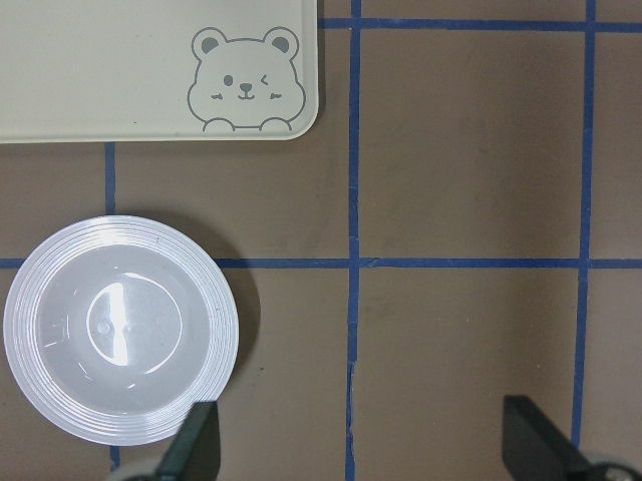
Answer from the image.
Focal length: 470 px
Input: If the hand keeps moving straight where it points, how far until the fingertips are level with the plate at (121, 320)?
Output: 30.3 centimeters
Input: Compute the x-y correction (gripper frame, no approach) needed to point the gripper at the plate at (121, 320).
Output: left: 21.5 centimeters, down: 5.6 centimeters
